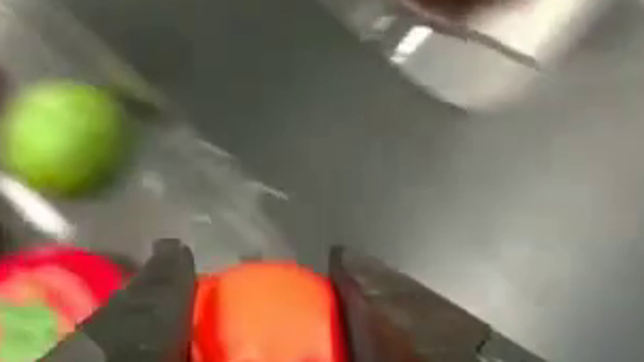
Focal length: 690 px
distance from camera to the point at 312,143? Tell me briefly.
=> The point at 312,143 has a depth from the camera of 12.6 in.
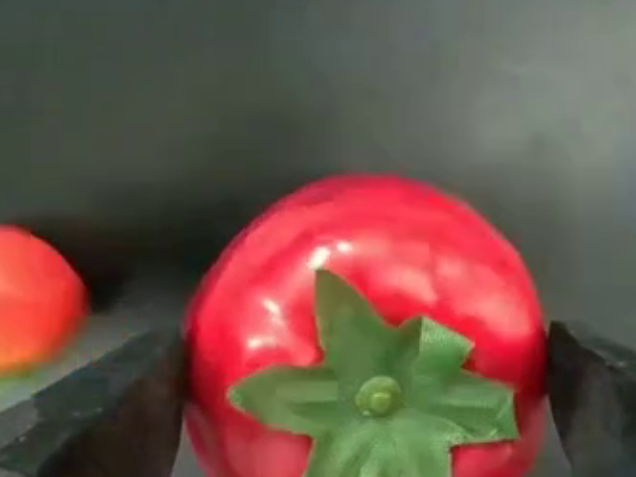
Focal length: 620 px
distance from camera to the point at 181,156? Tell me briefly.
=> The point at 181,156 has a depth from the camera of 5.9 in.
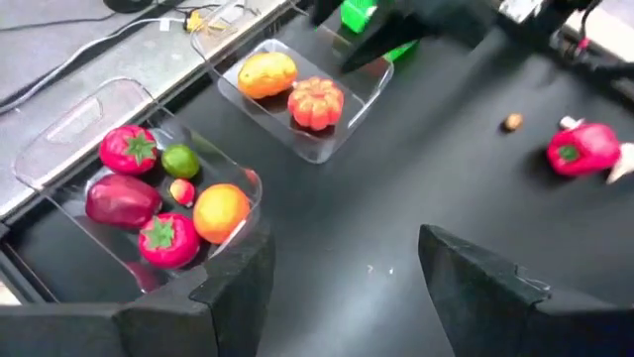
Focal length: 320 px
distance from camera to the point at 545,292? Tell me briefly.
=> The point at 545,292 has a depth from the camera of 2.4 in.
